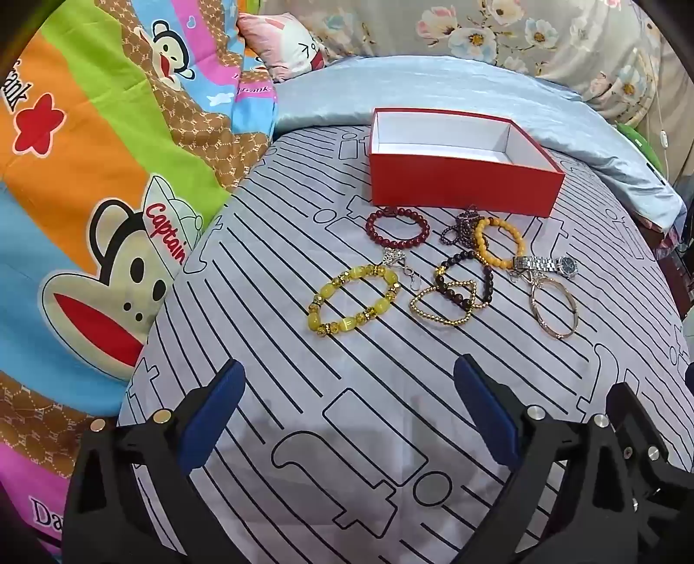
the open red box at pixel [464, 182] z-depth (centimetres) = 24.9
the silver watch at pixel [547, 265] camera distance (centimetres) = 21.9
the light blue pillow at pixel [456, 96] observed depth (centimetres) = 48.5
est. distance the point at [217, 73] to the silver watch at pixel [547, 265] (centimetres) = 77.5
the point at [217, 73] camera distance (centimetres) = 46.0
nearer of the point at [176, 280] and the point at [516, 102] = point at [176, 280]
depth to the point at [256, 197] (centimetres) = 33.3
the point at [304, 335] depth (centimetres) = 21.0
